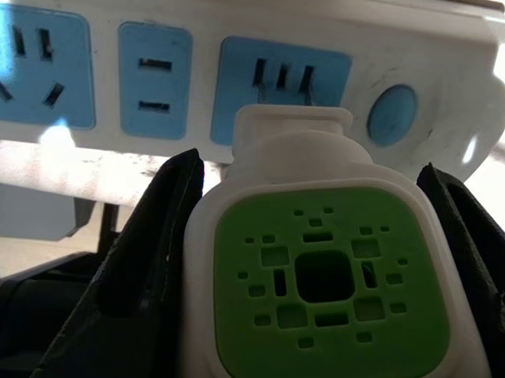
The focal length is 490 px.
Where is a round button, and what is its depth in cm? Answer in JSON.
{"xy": [392, 115], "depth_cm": 14.2}
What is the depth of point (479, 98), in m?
0.141
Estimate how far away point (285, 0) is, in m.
0.127
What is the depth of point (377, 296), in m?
0.078
